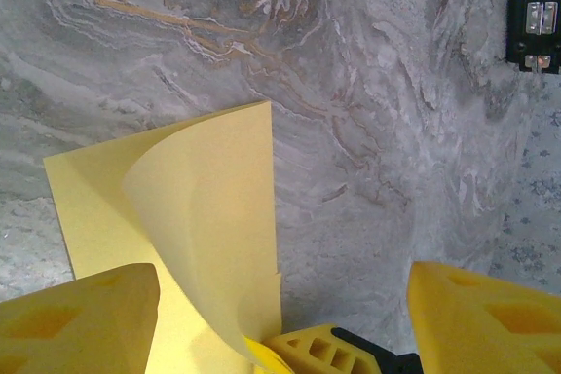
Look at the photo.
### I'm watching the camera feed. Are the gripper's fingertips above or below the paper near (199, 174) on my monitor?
below

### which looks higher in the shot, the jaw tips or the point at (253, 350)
the jaw tips

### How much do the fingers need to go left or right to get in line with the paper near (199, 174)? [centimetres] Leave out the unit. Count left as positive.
3.4

